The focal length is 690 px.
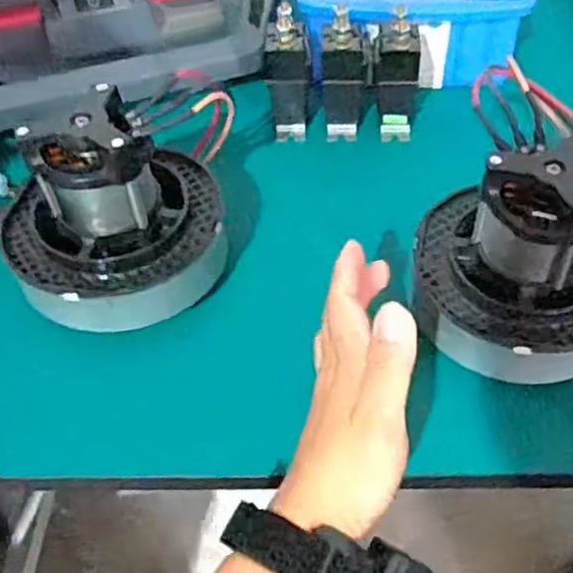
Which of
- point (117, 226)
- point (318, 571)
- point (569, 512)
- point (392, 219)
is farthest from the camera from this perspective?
point (569, 512)

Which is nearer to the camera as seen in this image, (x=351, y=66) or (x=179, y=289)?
(x=179, y=289)

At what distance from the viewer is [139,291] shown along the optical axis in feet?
1.33

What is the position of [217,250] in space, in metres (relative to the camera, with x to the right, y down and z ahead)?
(-0.042, -0.022, 0.444)

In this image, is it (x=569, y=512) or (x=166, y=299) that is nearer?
(x=166, y=299)

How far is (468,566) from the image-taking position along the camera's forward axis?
1.12m

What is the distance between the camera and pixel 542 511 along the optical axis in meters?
1.03

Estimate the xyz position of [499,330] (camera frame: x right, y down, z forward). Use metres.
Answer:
(0.114, 0.023, 0.360)

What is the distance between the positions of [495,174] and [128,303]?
0.700 feet

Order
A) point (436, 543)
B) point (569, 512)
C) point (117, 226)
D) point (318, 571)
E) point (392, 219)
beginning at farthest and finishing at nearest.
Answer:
point (436, 543), point (569, 512), point (392, 219), point (117, 226), point (318, 571)

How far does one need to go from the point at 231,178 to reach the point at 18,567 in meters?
0.74

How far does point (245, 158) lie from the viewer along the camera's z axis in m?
0.52

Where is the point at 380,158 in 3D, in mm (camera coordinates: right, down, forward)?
(72, -97, 527)

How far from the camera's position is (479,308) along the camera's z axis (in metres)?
0.37

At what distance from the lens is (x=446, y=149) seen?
0.52 m

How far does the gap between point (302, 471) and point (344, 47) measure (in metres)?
0.31

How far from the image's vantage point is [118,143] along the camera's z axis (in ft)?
1.19

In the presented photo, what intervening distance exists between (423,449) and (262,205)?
0.22m

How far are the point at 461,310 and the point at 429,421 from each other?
64 millimetres

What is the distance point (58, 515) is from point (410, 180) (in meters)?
0.78

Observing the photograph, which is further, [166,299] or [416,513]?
[416,513]

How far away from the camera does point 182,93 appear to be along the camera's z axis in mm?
410

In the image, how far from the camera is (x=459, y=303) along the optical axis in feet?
1.22
